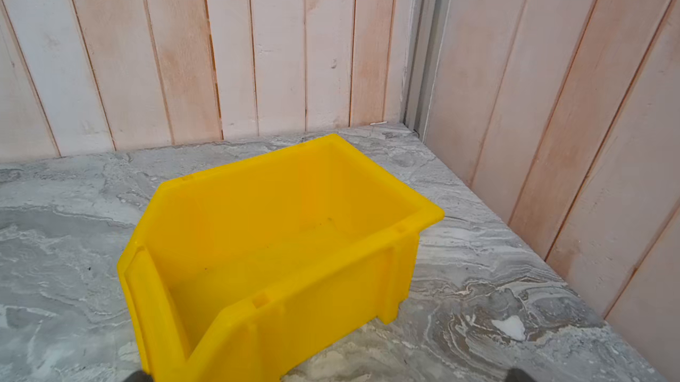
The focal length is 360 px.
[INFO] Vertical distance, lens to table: 21.0 cm
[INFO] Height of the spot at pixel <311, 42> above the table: 9.8 cm
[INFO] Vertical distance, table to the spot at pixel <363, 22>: 12.0 cm
